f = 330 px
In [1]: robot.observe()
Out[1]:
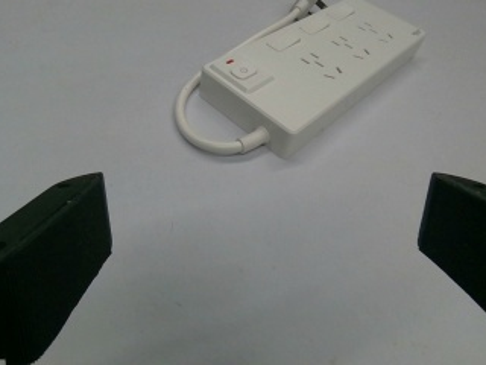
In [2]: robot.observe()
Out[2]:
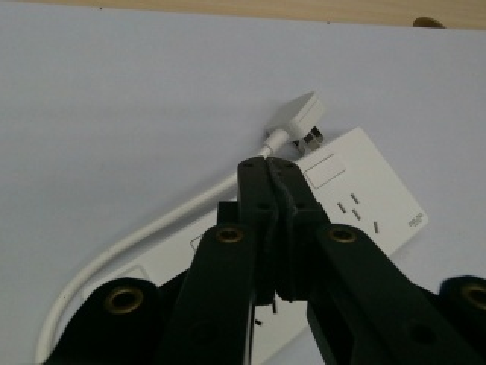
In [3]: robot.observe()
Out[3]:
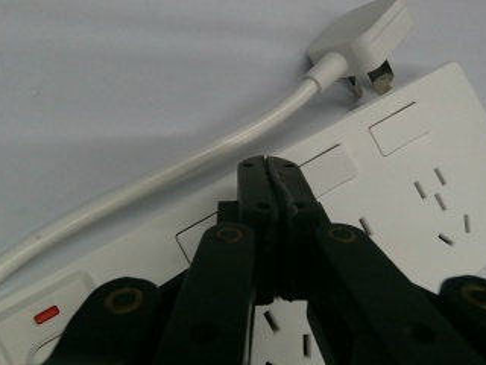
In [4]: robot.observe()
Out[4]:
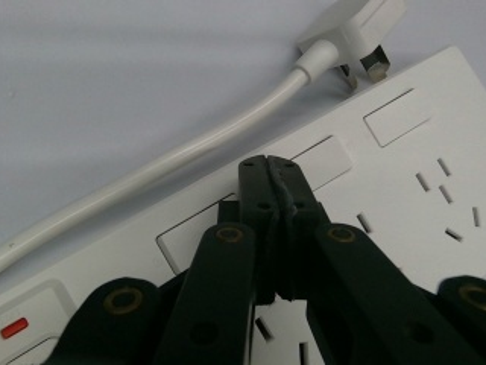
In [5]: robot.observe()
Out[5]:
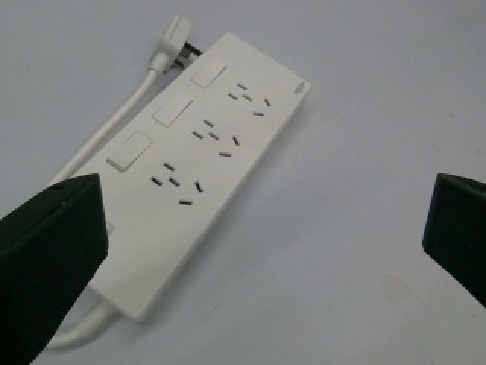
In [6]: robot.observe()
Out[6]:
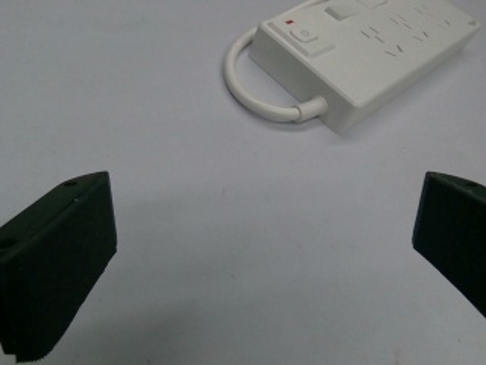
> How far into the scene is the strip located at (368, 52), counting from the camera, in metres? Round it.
0.22 m.
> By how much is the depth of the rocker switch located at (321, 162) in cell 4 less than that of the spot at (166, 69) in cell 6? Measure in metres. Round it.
0.08 m.
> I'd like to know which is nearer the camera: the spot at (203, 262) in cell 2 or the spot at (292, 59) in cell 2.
The spot at (203, 262) in cell 2.
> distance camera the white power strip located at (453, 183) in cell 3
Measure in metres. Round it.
0.14 m.
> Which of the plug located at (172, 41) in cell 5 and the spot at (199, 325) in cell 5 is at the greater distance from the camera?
The plug located at (172, 41) in cell 5.
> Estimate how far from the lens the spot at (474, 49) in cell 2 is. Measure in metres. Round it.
0.34 m.
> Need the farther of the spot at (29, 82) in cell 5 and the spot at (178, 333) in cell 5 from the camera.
The spot at (29, 82) in cell 5.
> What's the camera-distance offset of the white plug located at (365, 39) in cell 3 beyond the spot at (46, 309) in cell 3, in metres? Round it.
0.03 m.
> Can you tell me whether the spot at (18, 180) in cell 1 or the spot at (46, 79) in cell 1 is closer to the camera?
The spot at (18, 180) in cell 1.
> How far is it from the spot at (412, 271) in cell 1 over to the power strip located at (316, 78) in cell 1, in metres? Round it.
0.14 m.
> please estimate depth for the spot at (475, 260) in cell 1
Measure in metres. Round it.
0.08 m.
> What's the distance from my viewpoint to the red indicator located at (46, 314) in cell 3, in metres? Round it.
0.10 m.
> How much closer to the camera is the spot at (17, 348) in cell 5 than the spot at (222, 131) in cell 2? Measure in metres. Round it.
0.18 m.
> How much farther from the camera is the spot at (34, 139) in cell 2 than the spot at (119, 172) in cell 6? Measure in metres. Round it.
0.06 m.
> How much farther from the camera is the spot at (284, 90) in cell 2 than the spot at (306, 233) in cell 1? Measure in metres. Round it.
0.08 m.
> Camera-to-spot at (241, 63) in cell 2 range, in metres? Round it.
0.27 m.
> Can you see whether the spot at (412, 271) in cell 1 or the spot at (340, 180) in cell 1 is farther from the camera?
The spot at (340, 180) in cell 1.
